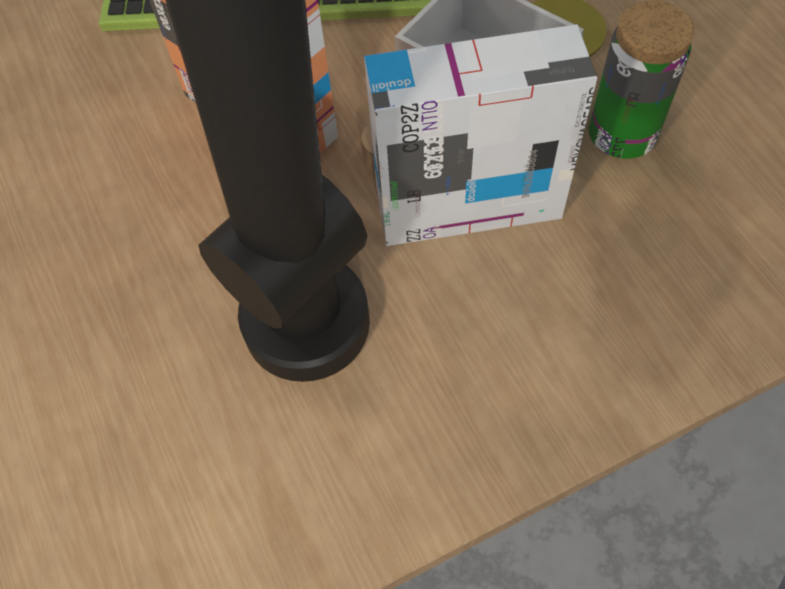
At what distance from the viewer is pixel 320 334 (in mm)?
668

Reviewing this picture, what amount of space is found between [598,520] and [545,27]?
0.837 meters

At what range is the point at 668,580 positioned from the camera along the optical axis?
1281 mm

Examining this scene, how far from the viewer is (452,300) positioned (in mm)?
718

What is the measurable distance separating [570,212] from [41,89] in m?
0.550

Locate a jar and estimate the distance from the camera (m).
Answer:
(640, 78), 0.685 m

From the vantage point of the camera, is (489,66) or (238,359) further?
(238,359)

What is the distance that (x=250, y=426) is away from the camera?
2.202ft

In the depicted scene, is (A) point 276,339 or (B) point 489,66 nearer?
(B) point 489,66

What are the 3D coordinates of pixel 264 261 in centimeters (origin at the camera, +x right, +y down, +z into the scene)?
(-8.5, -2.2, 55.1)

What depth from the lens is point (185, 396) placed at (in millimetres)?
686

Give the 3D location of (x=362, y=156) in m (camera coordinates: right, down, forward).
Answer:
(-0.029, -0.133, 0.797)

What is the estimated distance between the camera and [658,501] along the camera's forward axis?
133.9 cm

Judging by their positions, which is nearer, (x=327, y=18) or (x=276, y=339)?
(x=276, y=339)

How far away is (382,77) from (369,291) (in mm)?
199

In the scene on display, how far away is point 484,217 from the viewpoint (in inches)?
28.77

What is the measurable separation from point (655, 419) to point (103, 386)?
0.452 metres

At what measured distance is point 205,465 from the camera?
25.86 inches
